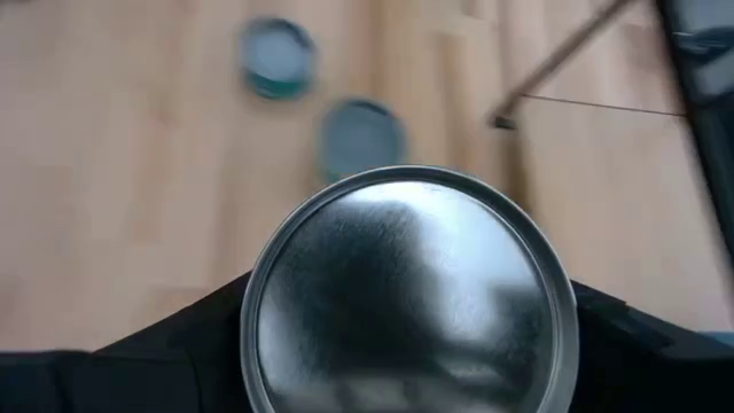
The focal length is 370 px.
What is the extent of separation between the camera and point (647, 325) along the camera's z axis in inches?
2.59

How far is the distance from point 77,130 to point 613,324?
1.187ft

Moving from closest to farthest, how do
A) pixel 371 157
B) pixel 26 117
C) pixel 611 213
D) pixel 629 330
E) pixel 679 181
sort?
pixel 629 330 → pixel 371 157 → pixel 26 117 → pixel 611 213 → pixel 679 181

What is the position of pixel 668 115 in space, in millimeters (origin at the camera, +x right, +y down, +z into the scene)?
(313, -97, 379)

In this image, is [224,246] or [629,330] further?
[224,246]

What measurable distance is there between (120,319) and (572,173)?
38.2cm

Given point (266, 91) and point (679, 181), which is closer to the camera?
point (266, 91)

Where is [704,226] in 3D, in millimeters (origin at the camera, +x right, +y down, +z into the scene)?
(324, 16, 351)

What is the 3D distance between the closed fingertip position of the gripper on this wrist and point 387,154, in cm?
16.0

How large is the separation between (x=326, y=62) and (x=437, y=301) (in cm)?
33.3

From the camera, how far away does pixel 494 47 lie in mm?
412

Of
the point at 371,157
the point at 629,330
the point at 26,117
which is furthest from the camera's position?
the point at 26,117

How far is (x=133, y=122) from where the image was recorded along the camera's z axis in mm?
302

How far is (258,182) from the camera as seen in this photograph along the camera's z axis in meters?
0.31

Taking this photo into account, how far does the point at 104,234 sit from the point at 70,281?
3.8cm

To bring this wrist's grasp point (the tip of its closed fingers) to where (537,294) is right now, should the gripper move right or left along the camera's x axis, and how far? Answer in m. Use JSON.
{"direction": "right", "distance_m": 0.023}

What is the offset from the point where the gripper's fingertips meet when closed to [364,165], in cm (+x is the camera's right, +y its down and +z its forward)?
(-1.1, -4.8, 14.4)

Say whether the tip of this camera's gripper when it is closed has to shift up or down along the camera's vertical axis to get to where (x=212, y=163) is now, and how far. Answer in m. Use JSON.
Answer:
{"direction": "up", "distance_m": 0.056}

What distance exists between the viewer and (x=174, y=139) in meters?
0.31

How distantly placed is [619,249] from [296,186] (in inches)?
11.24

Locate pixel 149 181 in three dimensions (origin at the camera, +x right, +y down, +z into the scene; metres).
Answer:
(-0.170, -0.022, 0.292)

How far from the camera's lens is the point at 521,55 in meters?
0.42

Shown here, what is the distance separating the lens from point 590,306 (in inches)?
2.91

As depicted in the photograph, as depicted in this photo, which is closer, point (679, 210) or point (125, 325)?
point (125, 325)

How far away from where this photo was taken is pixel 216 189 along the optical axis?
30.2 centimetres

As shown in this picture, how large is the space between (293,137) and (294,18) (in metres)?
0.13

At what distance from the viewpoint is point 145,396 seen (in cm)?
4.9
